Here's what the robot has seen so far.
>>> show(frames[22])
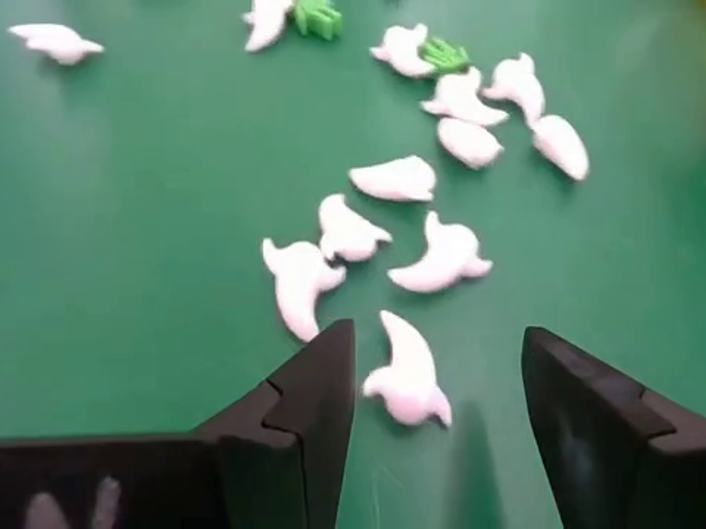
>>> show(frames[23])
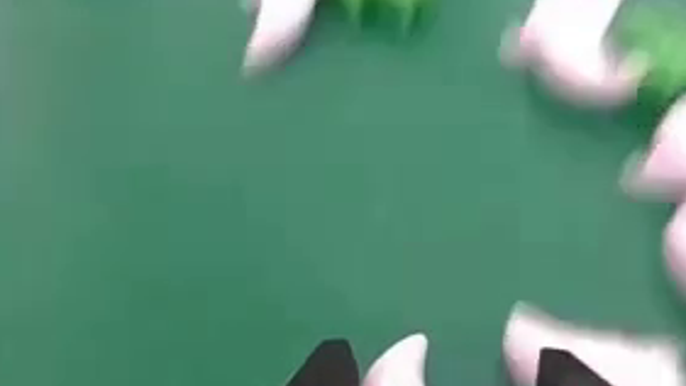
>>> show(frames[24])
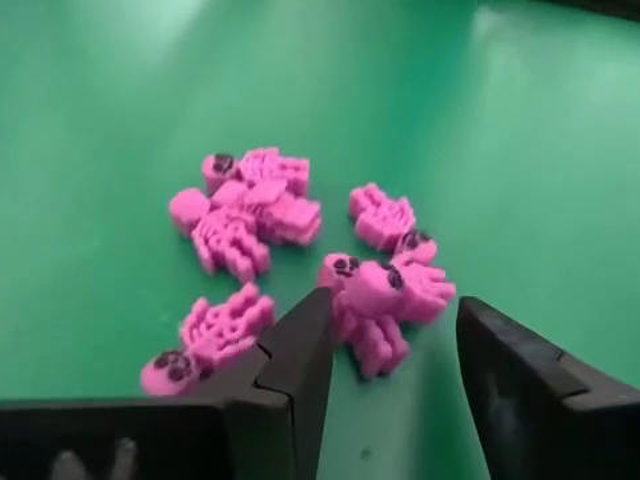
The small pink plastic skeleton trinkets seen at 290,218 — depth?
13.1cm
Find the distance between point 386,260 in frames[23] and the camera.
14.4cm
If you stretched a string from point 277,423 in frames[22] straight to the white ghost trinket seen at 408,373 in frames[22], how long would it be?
7.6cm
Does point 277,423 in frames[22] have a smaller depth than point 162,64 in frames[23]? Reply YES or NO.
YES
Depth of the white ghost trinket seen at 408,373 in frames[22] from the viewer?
13.5cm
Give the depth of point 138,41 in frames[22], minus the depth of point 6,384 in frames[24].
11.7cm
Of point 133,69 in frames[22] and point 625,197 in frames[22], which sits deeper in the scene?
Point 133,69 in frames[22]
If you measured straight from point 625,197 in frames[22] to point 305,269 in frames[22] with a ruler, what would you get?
12.5cm
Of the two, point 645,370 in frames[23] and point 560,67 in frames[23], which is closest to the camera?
Point 645,370 in frames[23]
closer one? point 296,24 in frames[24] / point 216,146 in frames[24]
Point 216,146 in frames[24]
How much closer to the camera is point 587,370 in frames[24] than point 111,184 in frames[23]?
10.3cm
